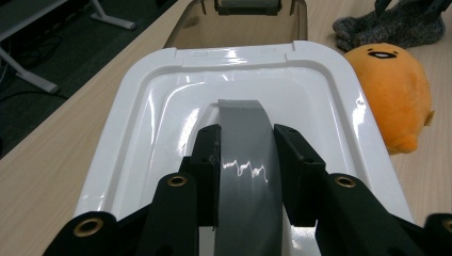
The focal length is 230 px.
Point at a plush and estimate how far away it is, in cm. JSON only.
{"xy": [389, 72], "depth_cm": 24.5}
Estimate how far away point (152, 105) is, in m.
0.19
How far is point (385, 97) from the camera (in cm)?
23.8
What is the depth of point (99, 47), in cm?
174.4
